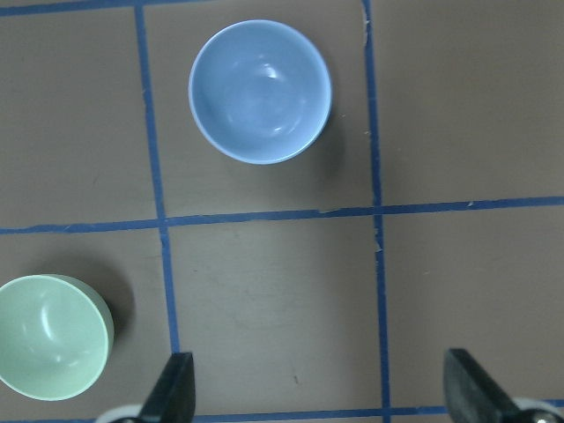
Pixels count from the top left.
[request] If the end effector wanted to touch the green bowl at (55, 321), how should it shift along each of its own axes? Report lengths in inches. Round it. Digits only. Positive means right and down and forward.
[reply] -11, 4, 12
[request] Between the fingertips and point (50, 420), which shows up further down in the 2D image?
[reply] point (50, 420)
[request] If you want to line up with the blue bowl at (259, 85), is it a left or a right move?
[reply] left
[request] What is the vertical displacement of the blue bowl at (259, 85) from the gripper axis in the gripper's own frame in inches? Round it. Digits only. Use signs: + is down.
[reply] -6
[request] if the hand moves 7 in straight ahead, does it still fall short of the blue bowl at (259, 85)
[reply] yep
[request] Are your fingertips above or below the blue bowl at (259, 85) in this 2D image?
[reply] below
